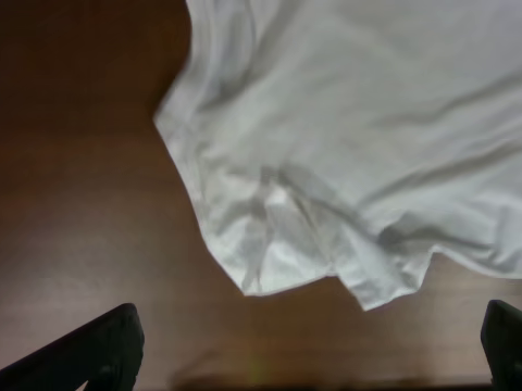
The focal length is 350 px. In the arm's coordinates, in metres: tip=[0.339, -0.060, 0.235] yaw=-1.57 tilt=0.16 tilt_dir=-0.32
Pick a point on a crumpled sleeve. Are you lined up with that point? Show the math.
Crumpled sleeve: pixel (305, 235)
Spot straight below the gripper: (301, 154)
Error right in the image ≈ 0.004 m
Error up in the image ≈ -0.081 m
Image right, in the arm's axes = (cos(yaw), sin(yaw)) = (cos(-1.57), sin(-1.57)) = (0.001, -1.000)
Image up, in the arm's axes = (-sin(yaw), cos(yaw)) = (1.000, 0.001)
Move = error right × image right + error up × image up = 0.004 × (0.001, -1.000) + (-0.081) × (1.000, 0.001) = (-0.081, -0.004) m
Target = tip + move = (0.339, -0.060) + (-0.081, -0.004) = (0.258, -0.064) m
Length of the move = √((-0.081)² + (-0.004)²) = 0.081 m
Lined up (within 0.02 m)? 0.081 ≥ 0.02, so no
